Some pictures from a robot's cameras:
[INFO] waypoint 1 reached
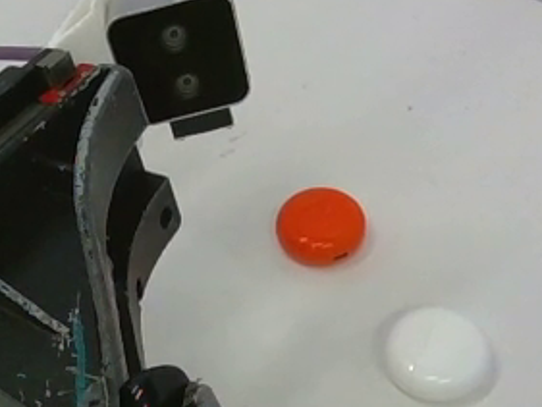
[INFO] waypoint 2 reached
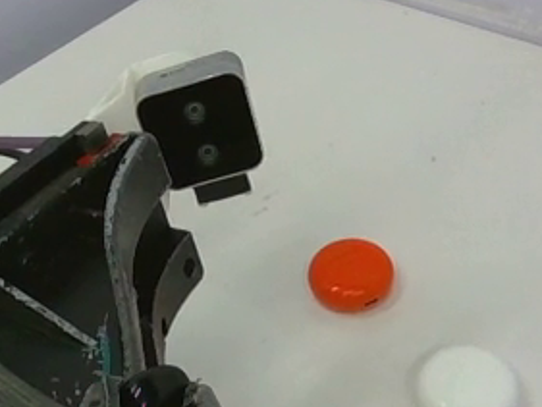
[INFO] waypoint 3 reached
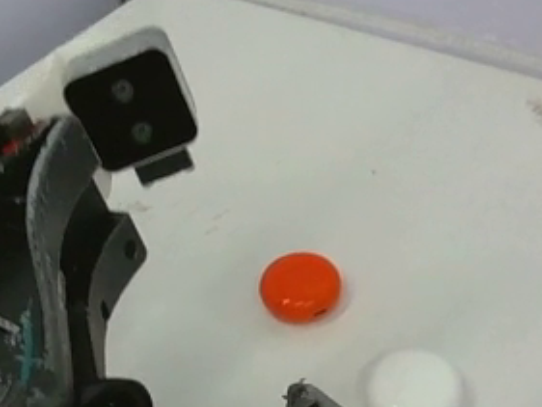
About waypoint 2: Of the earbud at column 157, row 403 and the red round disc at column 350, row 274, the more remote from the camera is the red round disc.
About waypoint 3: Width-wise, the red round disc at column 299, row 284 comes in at 0.049 m.
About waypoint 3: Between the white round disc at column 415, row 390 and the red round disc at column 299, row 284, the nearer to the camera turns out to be the white round disc.
